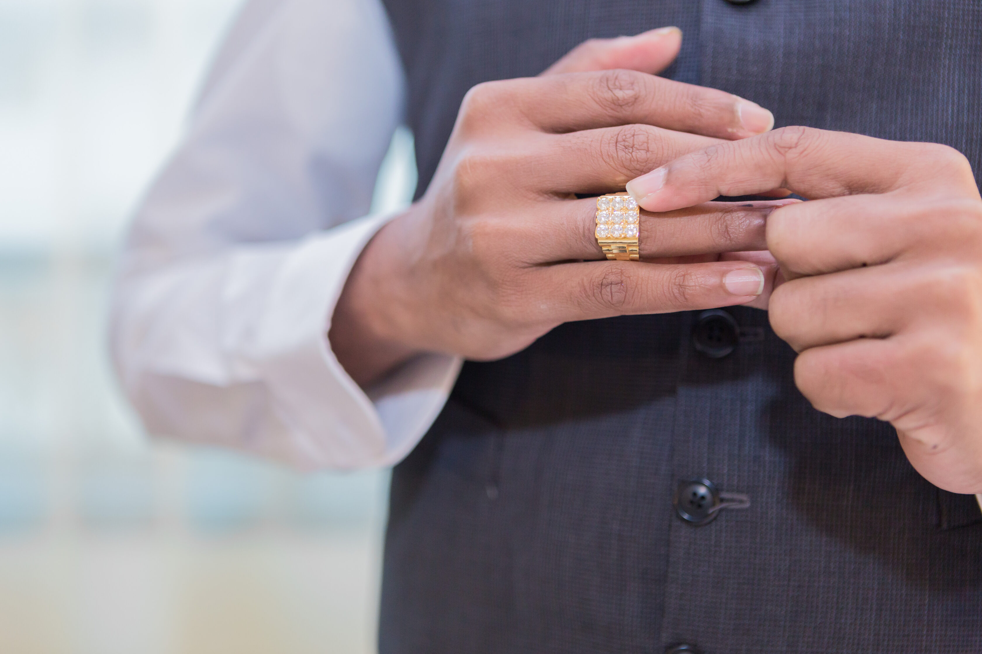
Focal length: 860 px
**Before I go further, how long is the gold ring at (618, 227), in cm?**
~2.2 cm

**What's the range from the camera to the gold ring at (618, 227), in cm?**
~27.9 cm

